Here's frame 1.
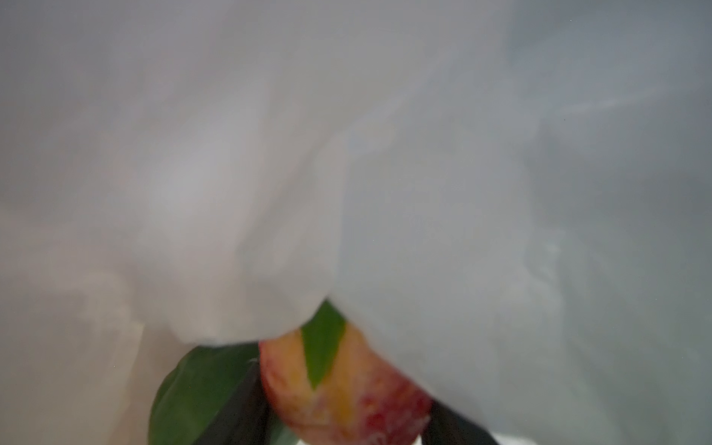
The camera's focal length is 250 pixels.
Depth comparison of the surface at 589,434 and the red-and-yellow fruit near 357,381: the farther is the surface at 589,434.
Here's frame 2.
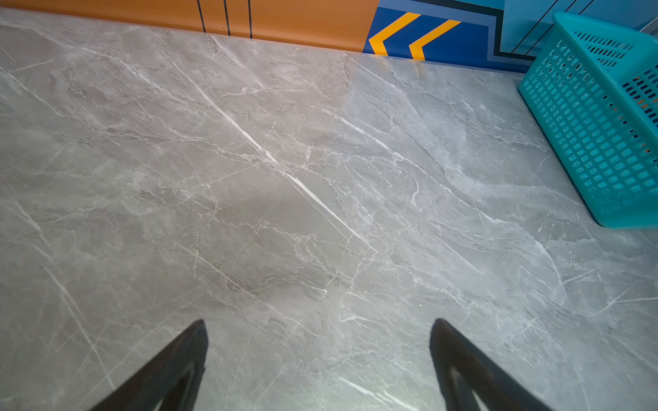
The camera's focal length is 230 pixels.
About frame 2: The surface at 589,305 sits 27.7 centimeters from the camera.
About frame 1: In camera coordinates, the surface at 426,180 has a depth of 12.9 centimeters.
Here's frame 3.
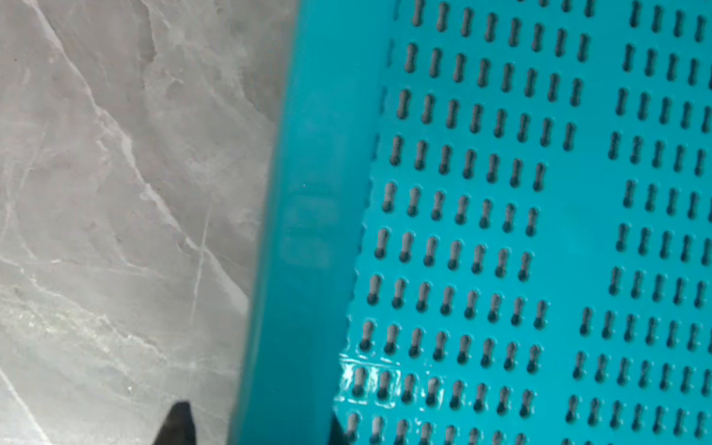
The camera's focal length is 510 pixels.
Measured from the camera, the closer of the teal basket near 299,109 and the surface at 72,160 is the teal basket near 299,109.
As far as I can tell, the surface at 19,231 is 14.8 centimeters from the camera.
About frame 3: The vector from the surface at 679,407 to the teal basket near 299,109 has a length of 19.6 centimeters.
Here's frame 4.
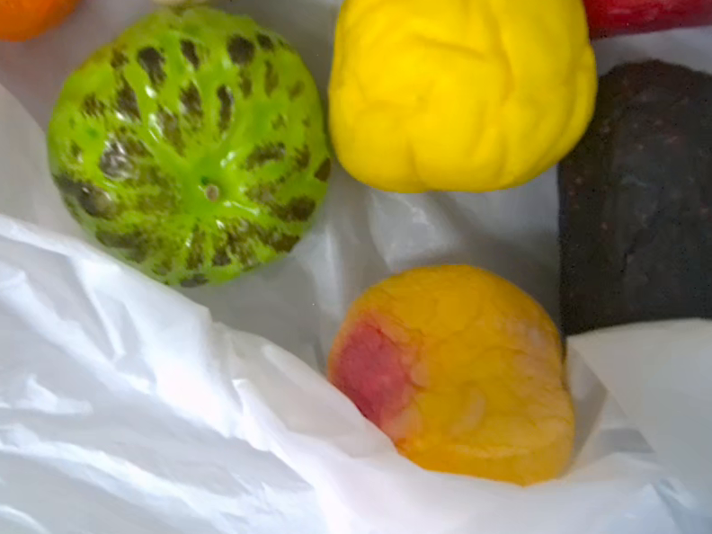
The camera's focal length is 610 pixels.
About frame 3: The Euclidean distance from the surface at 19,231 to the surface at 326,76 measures 13.2 centimeters.
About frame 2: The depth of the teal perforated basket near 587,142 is 33.6 centimeters.
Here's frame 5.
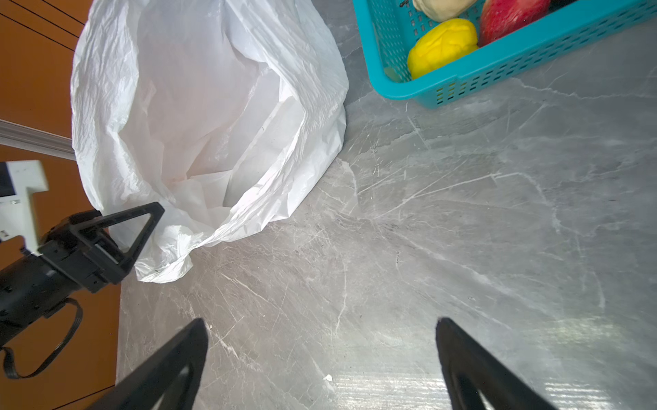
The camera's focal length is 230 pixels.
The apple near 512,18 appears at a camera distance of 20.2 centimeters.
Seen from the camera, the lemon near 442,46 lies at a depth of 21.8 centimeters.
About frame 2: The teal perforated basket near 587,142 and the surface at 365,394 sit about 44.5 centimeters from each other.
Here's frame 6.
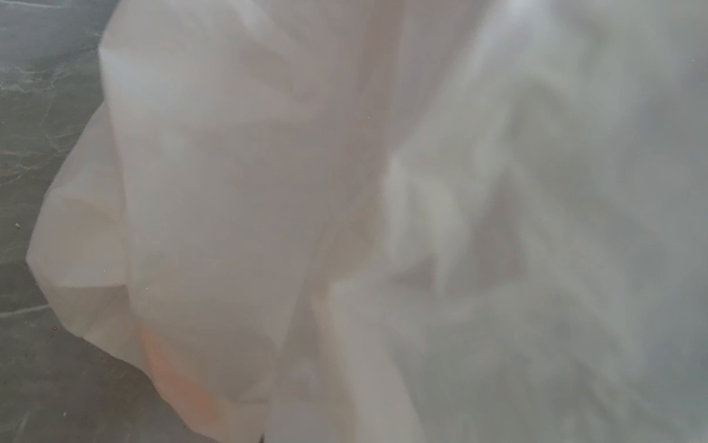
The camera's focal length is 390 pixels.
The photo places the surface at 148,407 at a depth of 17.4 centimeters.
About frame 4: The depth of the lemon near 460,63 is 13.9 centimeters.
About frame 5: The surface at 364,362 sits 27.5 centimeters from the camera.
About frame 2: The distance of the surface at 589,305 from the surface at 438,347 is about 34.6 centimeters.
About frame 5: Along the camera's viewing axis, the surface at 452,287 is 24.1 centimeters out.
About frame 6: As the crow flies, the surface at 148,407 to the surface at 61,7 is 20.0 centimeters.
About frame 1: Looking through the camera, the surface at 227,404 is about 6.8 centimeters away.
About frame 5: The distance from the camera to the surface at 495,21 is 21.0 centimeters.
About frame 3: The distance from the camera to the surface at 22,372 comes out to 15.6 centimeters.
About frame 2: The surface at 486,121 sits 39.0 centimeters from the camera.
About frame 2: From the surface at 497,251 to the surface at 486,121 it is 22.2 centimeters.
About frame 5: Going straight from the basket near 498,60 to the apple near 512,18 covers 8.6 centimeters.
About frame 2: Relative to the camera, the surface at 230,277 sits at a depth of 21.4 centimeters.
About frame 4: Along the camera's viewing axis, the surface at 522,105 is 14.5 centimeters out.
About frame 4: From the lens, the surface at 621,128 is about 16.3 centimeters away.
